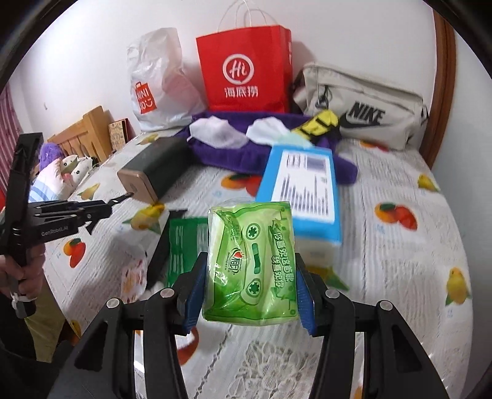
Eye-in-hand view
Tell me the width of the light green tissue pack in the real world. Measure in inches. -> 1.9
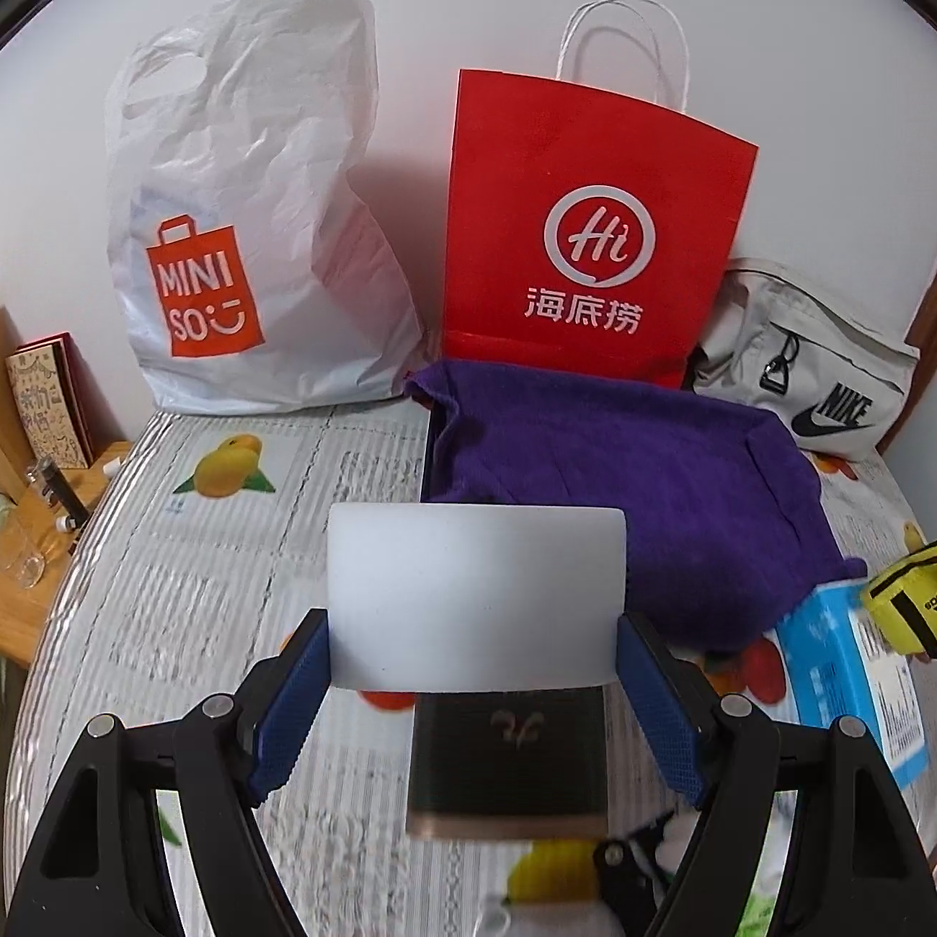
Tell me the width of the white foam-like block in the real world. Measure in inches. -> 1.8
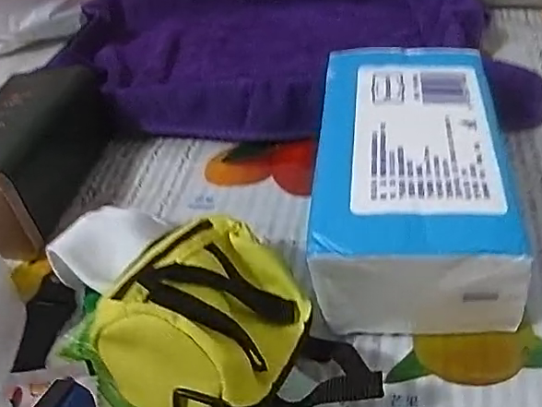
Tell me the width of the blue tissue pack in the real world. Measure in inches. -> 3.4
